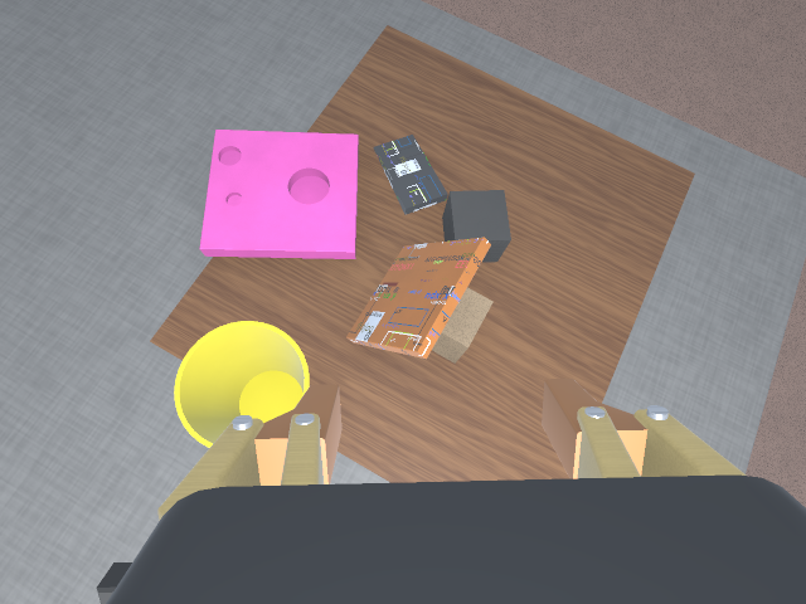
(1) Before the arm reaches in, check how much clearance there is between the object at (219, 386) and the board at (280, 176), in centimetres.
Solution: 9
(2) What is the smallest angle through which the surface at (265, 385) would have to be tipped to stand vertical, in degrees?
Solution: 90
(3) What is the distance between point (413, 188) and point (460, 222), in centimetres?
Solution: 7
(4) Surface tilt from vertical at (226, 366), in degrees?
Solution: 7
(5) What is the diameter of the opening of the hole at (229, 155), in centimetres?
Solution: 2
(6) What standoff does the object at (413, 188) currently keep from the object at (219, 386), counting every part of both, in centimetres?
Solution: 17
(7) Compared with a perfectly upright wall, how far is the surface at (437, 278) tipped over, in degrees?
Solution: 36
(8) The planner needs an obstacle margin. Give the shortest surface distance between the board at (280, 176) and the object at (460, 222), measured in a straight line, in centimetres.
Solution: 8
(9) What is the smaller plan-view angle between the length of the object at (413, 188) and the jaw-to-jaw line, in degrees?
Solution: 68
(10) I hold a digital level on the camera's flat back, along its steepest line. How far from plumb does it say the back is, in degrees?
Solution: 72
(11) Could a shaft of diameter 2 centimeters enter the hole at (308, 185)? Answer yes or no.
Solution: Yes
